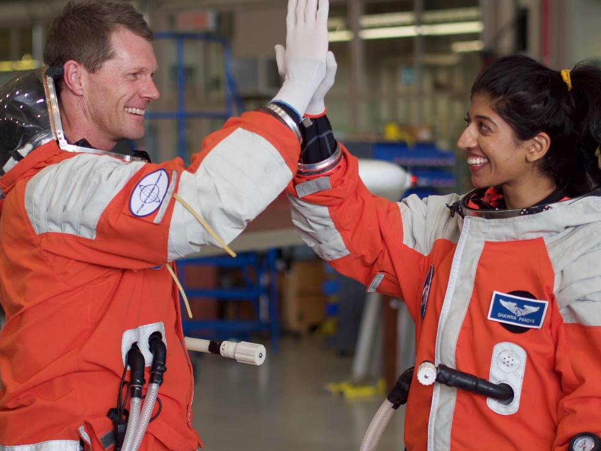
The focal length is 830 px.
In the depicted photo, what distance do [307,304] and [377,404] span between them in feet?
7.94

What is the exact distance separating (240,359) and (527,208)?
616 mm

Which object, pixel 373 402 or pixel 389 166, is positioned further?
pixel 373 402

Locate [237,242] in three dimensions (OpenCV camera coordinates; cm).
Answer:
(-27, 8, 362)

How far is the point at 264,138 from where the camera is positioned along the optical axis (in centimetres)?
134

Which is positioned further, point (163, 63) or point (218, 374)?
point (163, 63)

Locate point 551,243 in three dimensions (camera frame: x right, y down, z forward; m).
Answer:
(0.46, 0.03, 1.52)

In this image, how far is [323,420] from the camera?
493cm

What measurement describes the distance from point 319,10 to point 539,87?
0.45 meters

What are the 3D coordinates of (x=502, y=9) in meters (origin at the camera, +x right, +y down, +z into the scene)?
(2.04, -2.18, 8.34)

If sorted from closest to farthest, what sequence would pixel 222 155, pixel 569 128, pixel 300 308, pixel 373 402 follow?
1. pixel 222 155
2. pixel 569 128
3. pixel 373 402
4. pixel 300 308

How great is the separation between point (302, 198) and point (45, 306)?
53 cm

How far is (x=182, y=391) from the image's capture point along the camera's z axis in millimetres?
1599

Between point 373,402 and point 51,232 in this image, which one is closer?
point 51,232

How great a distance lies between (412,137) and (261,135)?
23.7 ft

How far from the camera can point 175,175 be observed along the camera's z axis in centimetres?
134

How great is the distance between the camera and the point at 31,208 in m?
1.40

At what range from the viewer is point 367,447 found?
1695 millimetres

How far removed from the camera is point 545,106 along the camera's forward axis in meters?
1.57

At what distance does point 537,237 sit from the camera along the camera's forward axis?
5.04 feet

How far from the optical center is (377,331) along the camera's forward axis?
5767 mm

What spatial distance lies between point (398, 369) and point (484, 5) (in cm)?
468

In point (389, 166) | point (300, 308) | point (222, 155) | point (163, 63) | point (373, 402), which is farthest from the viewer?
point (163, 63)
